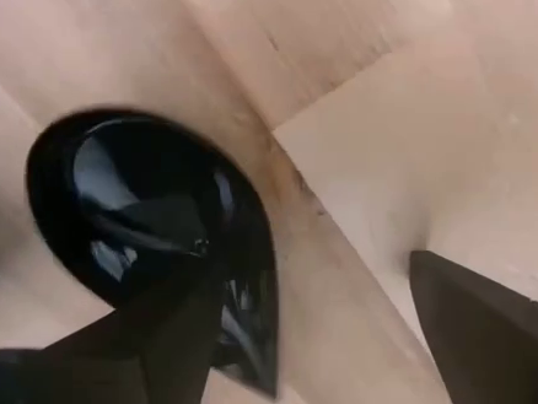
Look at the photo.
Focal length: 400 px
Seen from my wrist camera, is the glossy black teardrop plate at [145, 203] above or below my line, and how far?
up by 2.5cm
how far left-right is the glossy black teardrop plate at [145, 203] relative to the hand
left by 4.0cm
